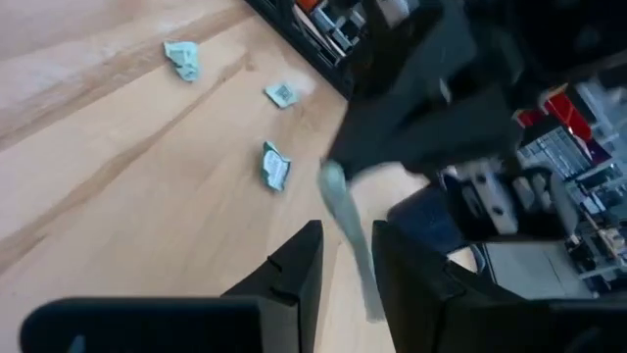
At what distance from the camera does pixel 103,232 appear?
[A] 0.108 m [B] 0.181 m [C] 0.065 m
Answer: [B] 0.181 m
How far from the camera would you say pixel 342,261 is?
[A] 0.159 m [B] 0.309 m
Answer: [B] 0.309 m
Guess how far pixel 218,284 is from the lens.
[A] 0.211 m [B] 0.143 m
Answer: [A] 0.211 m
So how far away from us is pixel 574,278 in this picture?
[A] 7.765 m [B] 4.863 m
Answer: [B] 4.863 m
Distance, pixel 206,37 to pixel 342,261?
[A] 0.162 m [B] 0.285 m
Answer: [B] 0.285 m
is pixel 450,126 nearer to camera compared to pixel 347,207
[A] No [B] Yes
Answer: [A] No
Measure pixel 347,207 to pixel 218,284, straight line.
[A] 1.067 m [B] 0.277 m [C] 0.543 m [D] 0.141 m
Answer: [D] 0.141 m
